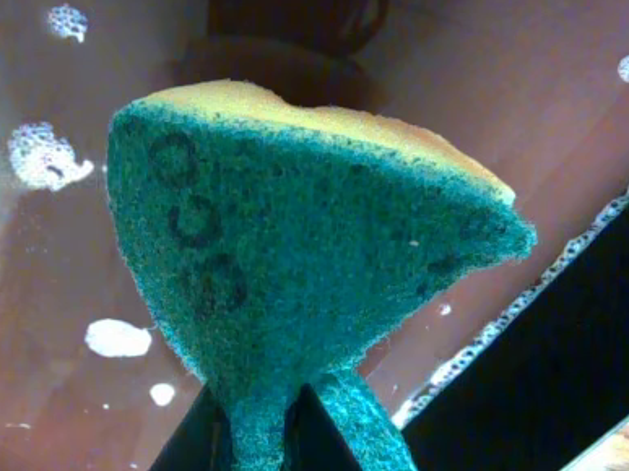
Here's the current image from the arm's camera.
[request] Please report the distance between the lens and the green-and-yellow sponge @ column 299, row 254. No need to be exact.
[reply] 78 mm
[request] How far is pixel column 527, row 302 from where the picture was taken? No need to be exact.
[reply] 147 mm
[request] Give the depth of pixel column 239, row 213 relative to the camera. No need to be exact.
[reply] 75 mm
